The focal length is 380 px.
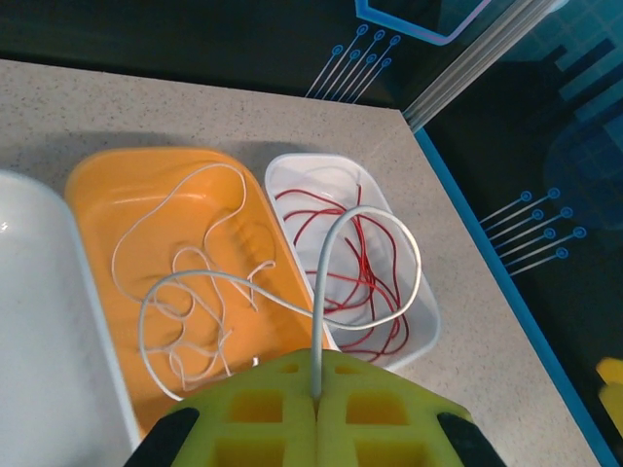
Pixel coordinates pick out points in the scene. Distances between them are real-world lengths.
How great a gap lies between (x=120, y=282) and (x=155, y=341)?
0.190ft

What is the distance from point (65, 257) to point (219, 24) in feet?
1.024

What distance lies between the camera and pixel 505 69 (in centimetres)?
64.8

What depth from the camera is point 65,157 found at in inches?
13.60

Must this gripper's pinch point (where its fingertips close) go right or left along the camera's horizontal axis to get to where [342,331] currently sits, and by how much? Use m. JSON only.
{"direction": "right", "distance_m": 0.032}

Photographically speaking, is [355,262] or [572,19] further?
[572,19]

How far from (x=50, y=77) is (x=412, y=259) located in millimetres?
426

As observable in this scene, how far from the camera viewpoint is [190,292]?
342 mm

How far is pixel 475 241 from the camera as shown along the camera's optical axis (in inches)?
27.11

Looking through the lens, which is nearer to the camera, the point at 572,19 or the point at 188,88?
the point at 188,88

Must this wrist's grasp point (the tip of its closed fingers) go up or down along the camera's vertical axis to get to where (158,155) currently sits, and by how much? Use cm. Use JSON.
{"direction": "up", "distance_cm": 10.1}

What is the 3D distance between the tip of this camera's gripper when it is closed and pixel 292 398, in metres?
0.026

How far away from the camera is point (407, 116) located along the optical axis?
771 millimetres

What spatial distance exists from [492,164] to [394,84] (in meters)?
0.230

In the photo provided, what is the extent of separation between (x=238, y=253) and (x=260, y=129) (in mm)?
196

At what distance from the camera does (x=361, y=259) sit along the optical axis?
1.566 feet

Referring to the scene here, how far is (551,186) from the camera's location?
0.617m

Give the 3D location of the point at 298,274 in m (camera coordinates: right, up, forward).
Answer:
(-0.012, -0.038, 0.341)

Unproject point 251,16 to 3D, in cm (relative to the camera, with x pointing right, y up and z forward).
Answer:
(-6.9, 25.2, 43.6)

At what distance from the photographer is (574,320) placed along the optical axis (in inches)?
24.13

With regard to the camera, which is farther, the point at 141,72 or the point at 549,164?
the point at 549,164

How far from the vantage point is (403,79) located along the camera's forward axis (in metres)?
0.671

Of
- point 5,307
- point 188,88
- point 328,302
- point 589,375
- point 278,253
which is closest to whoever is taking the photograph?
point 5,307

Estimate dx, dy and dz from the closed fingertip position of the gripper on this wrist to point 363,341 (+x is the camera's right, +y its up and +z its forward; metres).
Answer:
(0.057, -0.087, 0.331)

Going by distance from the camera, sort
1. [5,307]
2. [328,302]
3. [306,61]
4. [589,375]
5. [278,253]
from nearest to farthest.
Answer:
[5,307], [278,253], [328,302], [306,61], [589,375]

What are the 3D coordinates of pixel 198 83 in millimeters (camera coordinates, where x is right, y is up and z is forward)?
(-148, 195, 491)

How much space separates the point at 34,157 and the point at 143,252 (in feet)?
0.414
